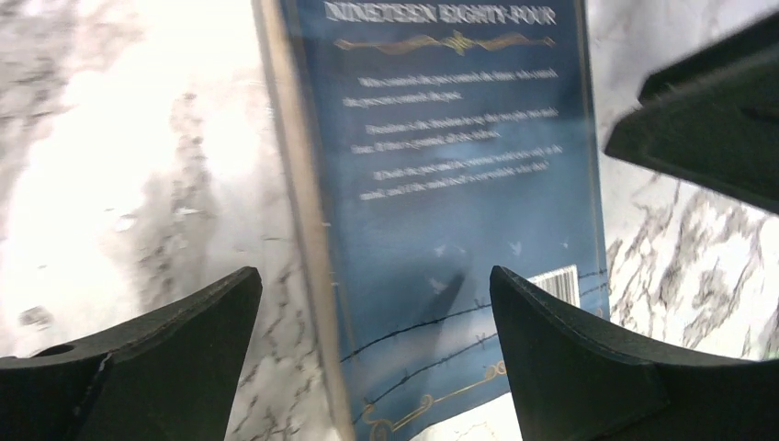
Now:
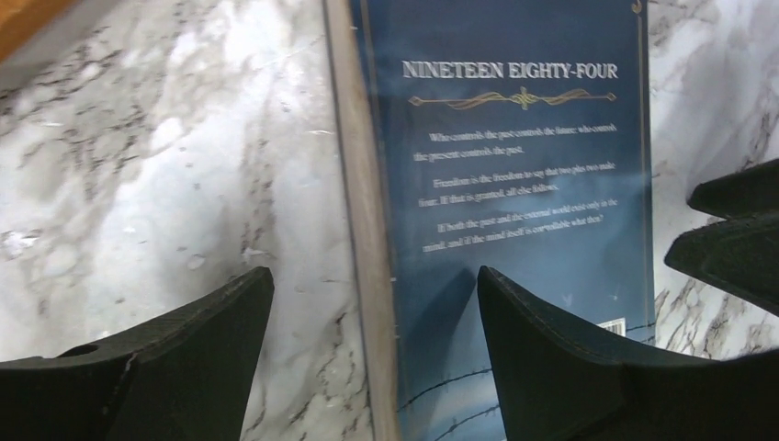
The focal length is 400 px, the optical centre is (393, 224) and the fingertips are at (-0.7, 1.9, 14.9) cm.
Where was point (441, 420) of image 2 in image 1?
[392, 372]
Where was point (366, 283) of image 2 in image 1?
[309, 240]
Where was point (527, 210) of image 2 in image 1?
[469, 157]
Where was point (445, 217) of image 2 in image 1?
[381, 164]
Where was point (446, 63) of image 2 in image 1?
[375, 6]
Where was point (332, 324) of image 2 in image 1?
[276, 284]
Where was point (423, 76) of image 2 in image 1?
[350, 19]
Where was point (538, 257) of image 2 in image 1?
[484, 206]
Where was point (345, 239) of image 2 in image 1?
[284, 195]
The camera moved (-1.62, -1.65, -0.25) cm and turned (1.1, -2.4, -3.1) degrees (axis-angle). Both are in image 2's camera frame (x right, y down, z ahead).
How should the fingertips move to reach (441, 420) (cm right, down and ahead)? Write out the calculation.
Match in image 1: (392, 372)
Lens distortion: small
Without the rotation = (392, 372) rotated by (-1.1, 2.4, 3.1) degrees = (401, 381)
Shift in x = 401 - 441 = -40 px
Pixels from centre = 401 - 393 = 8 px
Depth = (focal length * move right - pixels from centre * move ahead) / shift = (400 * (-1.62) - 8 * (-0.25)) / (-40) = (-648 - (-2)) / (-40) = -646 / (-40) = 16.1 cm
Right of the camera = (x - centre x) * depth / focal length = (441 - 393) * 16.1 / 400 = 1.9 cm
Down from the camera = (y - centre y) * depth / focal length = (420 - 224) * 16.1 / 400 = 7.9 cm
From the fingertips = (right, down, depth) - fingertips = (1.9, 7.9, 16.1) - (-0.7, 1.9, 14.9) = (2.6, 6.0, 1.2) cm
Between the fingers? no
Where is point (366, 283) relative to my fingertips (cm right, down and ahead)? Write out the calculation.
Match in image 1: (309, 240)
Lens distortion: small
Without the rotation = (309, 240) rotated by (-1.1, 2.4, 3.1) degrees = (325, 243)
Shift in x = 325 - 366 = -41 px
Pixels from centre = 325 - 393 = -68 px
Depth = (focal length * move right - pixels from centre * move ahead) / shift = (400 * (-1.62) - (-68) * (-0.25)) / (-41) = (-648 - 17) / (-41) = -665 / (-41) = 16.2 cm
Right of the camera = (x - centre x) * depth / focal length = (366 - 393) * 16.2 / 400 = -1.1 cm
Down from the camera = (y - centre y) * depth / focal length = (283 - 224) * 16.2 / 400 = 2.4 cm
From the fingertips = (right, down, depth) - fingertips = (-1.1, 2.4, 16.2) - (-0.7, 1.9, 14.9) = (-0.4, 0.5, 1.3) cm
Between the fingers? maybe
